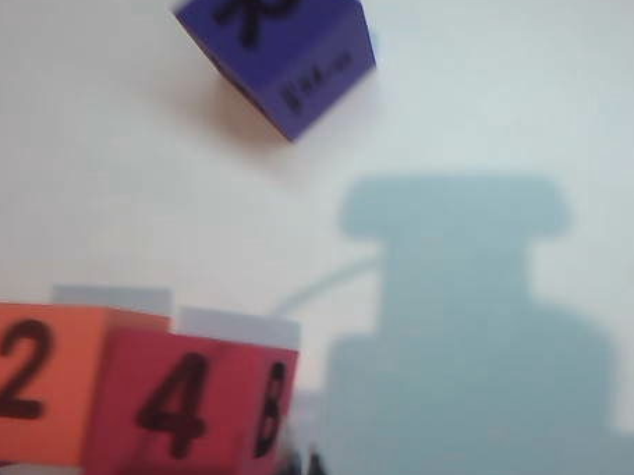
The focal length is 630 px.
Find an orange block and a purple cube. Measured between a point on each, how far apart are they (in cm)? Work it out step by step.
Orange block: pixel (27, 361), depth ≈ 20.7 cm
Purple cube: pixel (275, 22), depth ≈ 22.8 cm
Gap across the image ≈ 14.1 cm
Depth gap = 22.8 - 20.7 = 2.1 cm
Distance = √(gap across the image² + depth gap²) = √(14.1² + 2.1²) = 14.3 cm
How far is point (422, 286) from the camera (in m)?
0.247
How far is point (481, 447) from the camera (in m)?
0.230
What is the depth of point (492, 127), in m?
0.259
